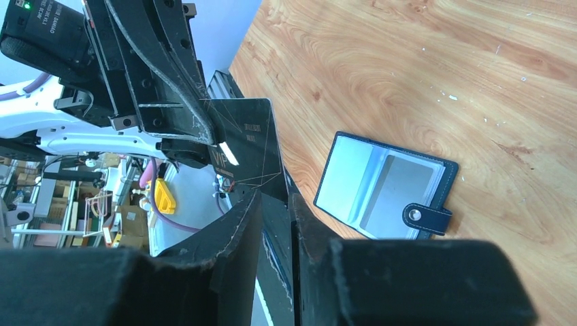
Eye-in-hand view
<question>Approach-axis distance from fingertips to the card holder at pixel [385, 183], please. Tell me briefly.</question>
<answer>0.096 m ahead.</answer>
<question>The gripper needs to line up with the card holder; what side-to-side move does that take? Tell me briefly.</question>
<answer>Roughly 0.110 m right.</answer>
